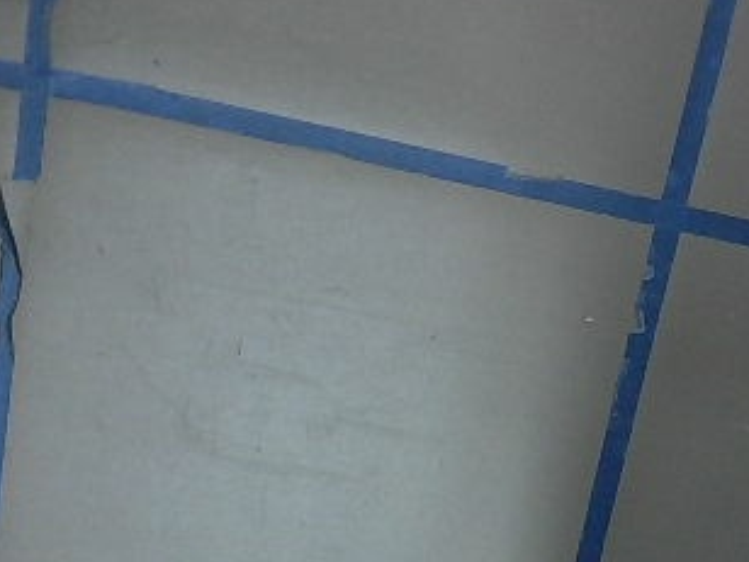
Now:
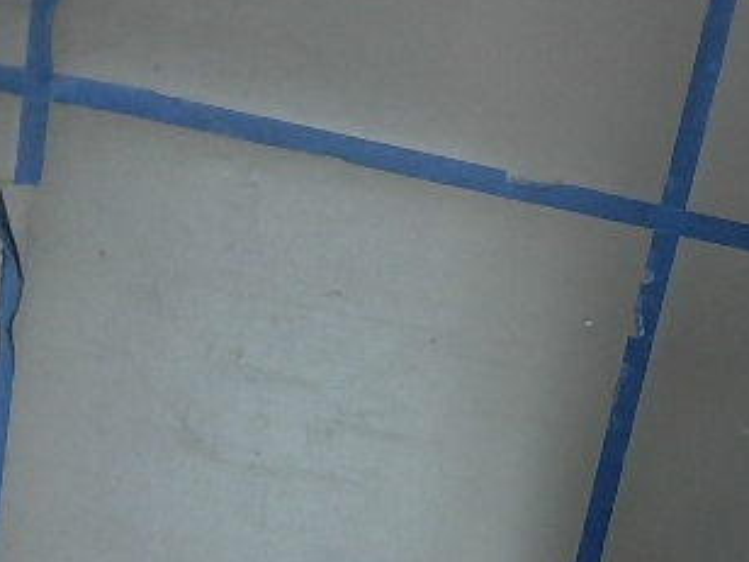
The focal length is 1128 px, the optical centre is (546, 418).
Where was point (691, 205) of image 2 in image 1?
[692, 201]
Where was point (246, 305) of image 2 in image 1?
[246, 301]
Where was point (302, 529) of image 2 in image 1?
[302, 526]
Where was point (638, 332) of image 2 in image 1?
[639, 328]
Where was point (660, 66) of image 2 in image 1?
[661, 62]
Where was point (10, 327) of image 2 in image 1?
[9, 323]
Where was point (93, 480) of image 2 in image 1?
[92, 477]
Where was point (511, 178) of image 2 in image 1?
[512, 174]
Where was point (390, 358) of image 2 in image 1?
[390, 355]
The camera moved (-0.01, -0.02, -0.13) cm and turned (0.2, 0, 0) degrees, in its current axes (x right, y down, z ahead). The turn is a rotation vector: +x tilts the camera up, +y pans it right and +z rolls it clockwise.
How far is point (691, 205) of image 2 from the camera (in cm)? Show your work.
Same point in image 1: (692, 201)
Lens distortion: small
Without the rotation = (692, 201) rotated by (-0.2, 0, 0) degrees = (692, 205)
Shift in x = 692 - 691 = 1 px, too small to triangulate
Depth by eye ≈ 42.9 cm
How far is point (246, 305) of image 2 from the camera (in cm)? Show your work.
Same point in image 1: (246, 301)
Lens distortion: small
Without the rotation = (246, 301) rotated by (-0.2, 0, 0) degrees = (246, 305)
Shift in x = 246 - 246 = 0 px, too small to triangulate
Depth by eye ≈ 43.6 cm
